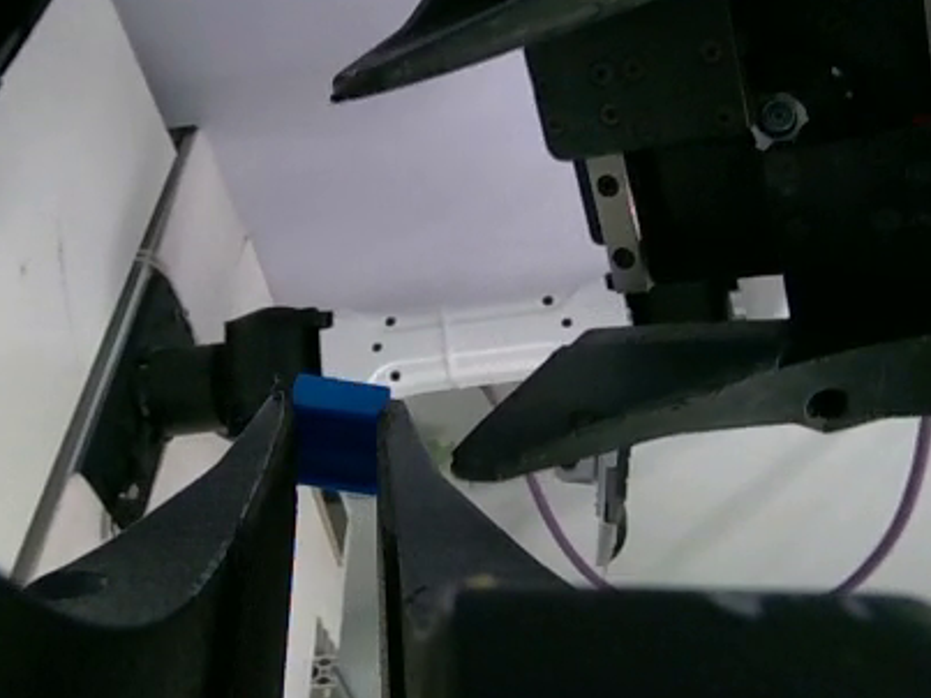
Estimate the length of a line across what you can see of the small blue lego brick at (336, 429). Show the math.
Physical span ≈ 1.8 cm
Opposite edges: (328, 491), (343, 379)
Span in pixels = √((343 - 328)² + (491 - 379)²) = 113 px
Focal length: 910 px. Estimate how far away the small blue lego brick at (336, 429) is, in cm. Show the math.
Depth = focal length · physical span / span in pixels = 910 · 1.8 / 113 = 14.5 cm
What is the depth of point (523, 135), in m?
0.827
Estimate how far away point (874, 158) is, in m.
0.189
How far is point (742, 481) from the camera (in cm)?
119.2
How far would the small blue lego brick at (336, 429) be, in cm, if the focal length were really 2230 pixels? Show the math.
Depth = focal length · physical span / span in pixels = 2230 · 1.8 / 113 = 35.5 cm
